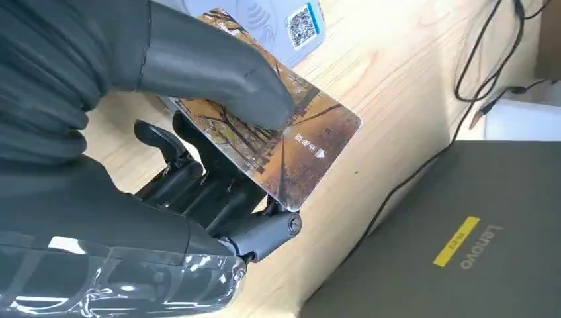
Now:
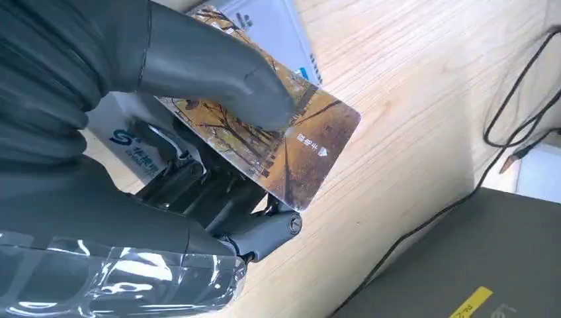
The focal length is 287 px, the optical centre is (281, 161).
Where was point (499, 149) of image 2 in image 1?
[468, 104]
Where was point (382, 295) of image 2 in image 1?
[382, 242]
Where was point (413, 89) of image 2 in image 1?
[395, 41]
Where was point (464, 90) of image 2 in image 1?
[436, 45]
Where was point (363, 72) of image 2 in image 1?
[353, 22]
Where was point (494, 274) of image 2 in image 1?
[479, 205]
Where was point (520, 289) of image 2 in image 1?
[502, 211]
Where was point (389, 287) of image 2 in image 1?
[388, 235]
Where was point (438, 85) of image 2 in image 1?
[415, 39]
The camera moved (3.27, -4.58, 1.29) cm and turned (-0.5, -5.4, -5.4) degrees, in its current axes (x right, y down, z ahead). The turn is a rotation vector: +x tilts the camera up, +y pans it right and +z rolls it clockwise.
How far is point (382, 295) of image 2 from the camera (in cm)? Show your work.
In image 1: (382, 242)
Lens distortion: small
With the camera's turn undone = (382, 242) rotated by (0.5, 5.4, 5.4) degrees = (405, 253)
Shift in y = 253 - 295 = -42 px
Pixels from centre = 253 - 161 = 92 px
Depth = (focal length * move down - pixels from centre * move ahead) / shift = (287 * (-4.58) - 92 * 1.29) / (-42) = (-1314.46 - 118.68) / (-42) = -1433.14 / (-42) = 34.1 cm
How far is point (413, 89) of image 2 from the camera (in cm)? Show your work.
In image 1: (395, 41)
Lens distortion: small
With the camera's turn undone = (395, 41) rotated by (0.5, 5.4, 5.4) degrees = (440, 46)
Shift in y = 46 - 89 = -43 px
Pixels from centre = 46 - 161 = -115 px
Depth = (focal length * move down - pixels from centre * move ahead) / shift = (287 * (-4.58) - (-115) * 1.29) / (-43) = (-1314.46 - (-148.35)) / (-43) = -1166.11 / (-43) = 27.1 cm
